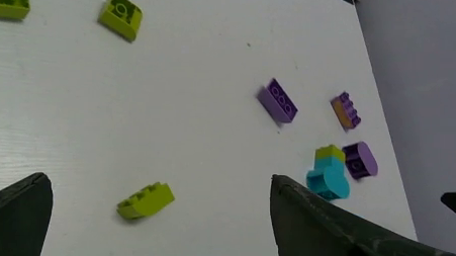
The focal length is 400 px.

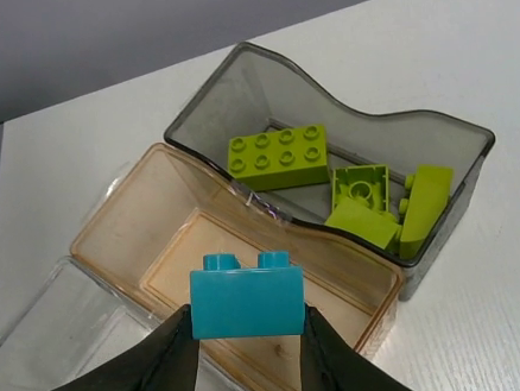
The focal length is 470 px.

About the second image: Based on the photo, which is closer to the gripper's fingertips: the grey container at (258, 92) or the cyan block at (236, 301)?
the cyan block

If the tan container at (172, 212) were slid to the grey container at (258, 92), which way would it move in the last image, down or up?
up

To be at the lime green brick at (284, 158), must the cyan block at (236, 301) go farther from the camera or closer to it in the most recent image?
farther

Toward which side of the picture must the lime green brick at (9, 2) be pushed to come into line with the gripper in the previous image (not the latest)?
right

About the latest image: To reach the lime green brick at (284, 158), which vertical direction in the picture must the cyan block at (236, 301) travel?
up

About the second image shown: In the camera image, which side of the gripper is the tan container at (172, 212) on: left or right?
left

